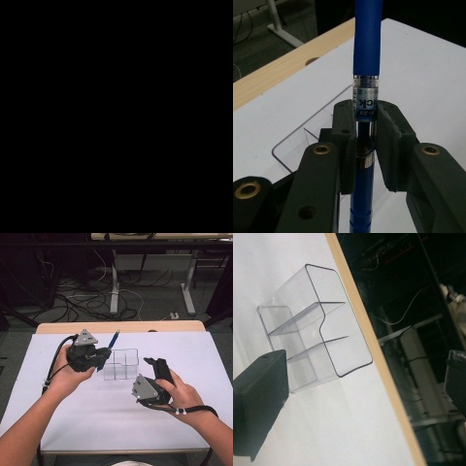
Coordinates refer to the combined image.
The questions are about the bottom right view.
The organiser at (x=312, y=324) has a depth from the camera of 23.2cm.
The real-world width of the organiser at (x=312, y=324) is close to 11.7cm.
